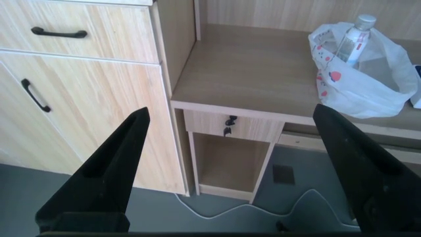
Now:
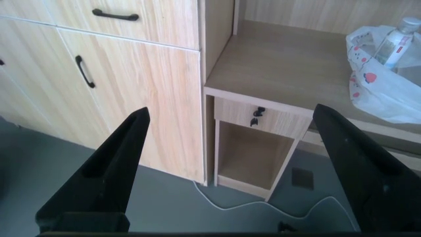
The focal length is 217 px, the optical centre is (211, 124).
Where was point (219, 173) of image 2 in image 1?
[200, 182]
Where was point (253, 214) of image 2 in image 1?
[239, 219]
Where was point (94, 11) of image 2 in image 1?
[34, 30]
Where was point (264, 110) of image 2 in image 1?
[236, 118]
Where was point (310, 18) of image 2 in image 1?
[273, 17]
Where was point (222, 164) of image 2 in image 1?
[201, 173]
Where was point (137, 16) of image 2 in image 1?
[85, 33]
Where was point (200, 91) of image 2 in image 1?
[168, 105]
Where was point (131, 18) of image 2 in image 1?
[78, 35]
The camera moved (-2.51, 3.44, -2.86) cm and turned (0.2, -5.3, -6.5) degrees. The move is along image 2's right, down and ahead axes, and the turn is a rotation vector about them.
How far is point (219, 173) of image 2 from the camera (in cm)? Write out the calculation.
In image 1: (200, 182)
Lens distortion: small
With the camera's turn undone = (200, 182) rotated by (-0.2, 5.3, 6.5) degrees = (214, 182)
Disparity in y = 182 − 173 = 9 px, too small to triangulate
Depth ≈ 98.8 cm
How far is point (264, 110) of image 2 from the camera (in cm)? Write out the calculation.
In image 1: (236, 118)
Lens distortion: small
With the camera's turn undone = (236, 118) rotated by (-0.2, 5.3, 6.5) degrees = (257, 123)
Disparity in y = 123 − 110 = 13 px
Pixels from centre = 123 − 124 = -1 px
Depth = (focal length × move down − pixels from centre × move ahead) / disparity = (217 × 3.44 − (-1) × (-2.86)) / 13 = (746.48 − 2.86) / 13 = 743.62 / 13 = 57.2 cm
